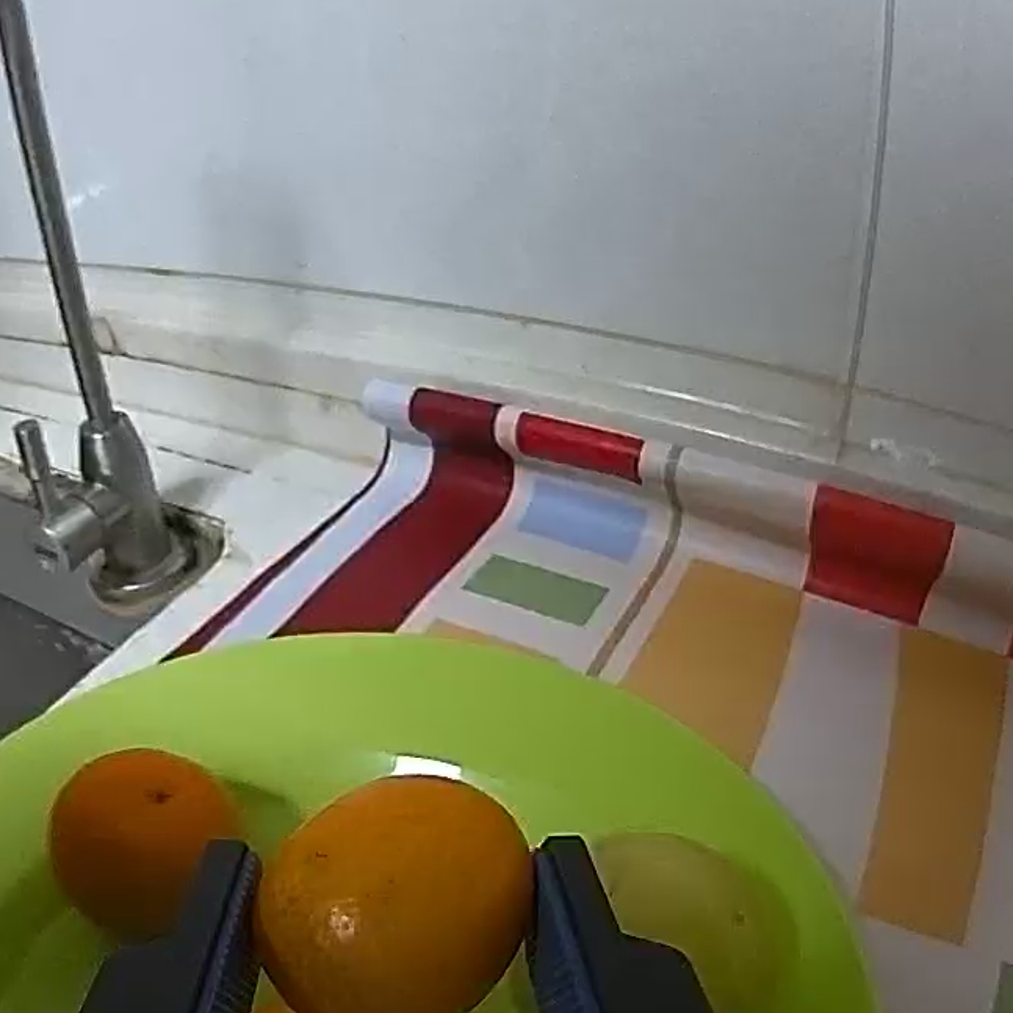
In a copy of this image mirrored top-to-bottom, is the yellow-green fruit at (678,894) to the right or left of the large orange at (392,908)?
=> Right
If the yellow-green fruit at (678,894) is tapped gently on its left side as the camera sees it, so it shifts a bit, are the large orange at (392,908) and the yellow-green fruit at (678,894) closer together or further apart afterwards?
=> Further apart
